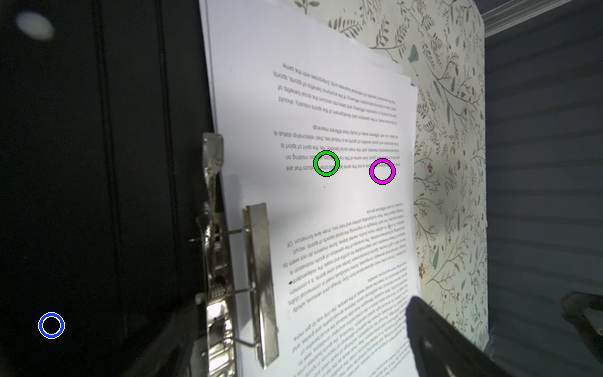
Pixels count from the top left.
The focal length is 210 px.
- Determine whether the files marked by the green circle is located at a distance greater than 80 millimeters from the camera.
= Yes.
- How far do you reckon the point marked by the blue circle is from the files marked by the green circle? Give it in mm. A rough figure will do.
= 143
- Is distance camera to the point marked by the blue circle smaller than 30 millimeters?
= No.
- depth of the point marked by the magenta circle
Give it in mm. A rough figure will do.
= 199
